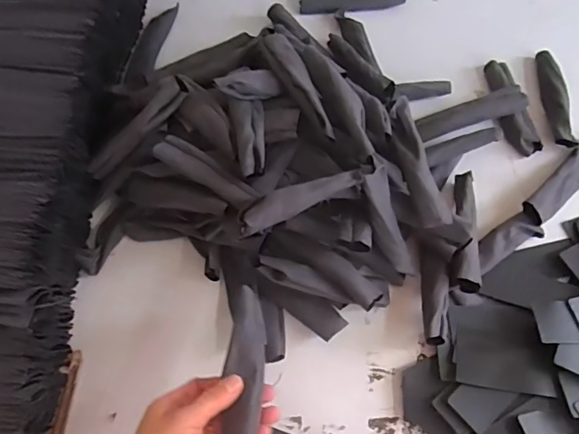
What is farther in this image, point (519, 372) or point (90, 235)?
point (90, 235)

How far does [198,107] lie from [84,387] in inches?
12.90

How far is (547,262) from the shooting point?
567 mm

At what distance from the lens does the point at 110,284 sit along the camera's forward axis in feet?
2.01

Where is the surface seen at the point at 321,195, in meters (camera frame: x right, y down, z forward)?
(0.031, -0.021, 0.490)

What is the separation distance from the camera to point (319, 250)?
0.59 metres

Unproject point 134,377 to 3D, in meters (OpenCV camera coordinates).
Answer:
(-0.169, 0.176, 0.566)

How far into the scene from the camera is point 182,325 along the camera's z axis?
0.58 metres

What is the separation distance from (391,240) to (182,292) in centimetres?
24.9

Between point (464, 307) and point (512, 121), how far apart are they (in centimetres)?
25.2

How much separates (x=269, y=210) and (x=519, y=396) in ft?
1.04

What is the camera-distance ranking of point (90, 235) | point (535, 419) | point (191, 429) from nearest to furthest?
point (191, 429) → point (535, 419) → point (90, 235)

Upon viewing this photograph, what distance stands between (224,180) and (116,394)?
264 mm

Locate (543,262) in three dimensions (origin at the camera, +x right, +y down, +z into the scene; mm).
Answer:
(290, 52, 564)

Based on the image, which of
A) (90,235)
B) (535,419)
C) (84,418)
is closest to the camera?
(535,419)

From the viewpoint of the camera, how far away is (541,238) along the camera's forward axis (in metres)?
0.58

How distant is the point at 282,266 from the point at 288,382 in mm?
126

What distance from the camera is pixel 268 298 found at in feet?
1.87

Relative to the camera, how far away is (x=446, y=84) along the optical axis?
658 millimetres

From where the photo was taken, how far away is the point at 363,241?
20.50 inches

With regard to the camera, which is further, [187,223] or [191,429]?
[187,223]

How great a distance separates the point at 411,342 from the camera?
555 mm

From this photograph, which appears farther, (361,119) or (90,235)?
(90,235)
